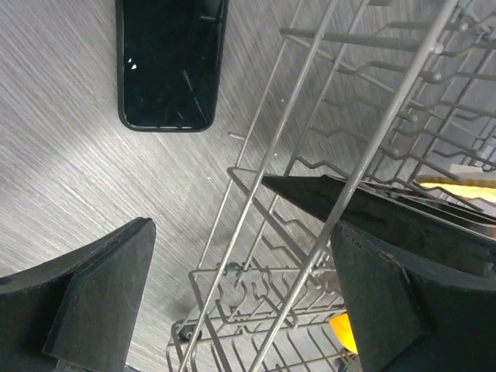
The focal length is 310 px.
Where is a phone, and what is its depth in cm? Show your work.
Pixel: (169, 39)
Edge pixels: (117, 65), (220, 65)
Span in the image = 220 - 117 = 103 px
Actual span ≈ 7.5 cm
Distance = focal length · actual span / span in the image = 310 · 7.5 / 103 = 22.6 cm
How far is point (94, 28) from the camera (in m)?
0.201
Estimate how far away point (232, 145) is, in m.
0.286
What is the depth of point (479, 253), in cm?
14.0
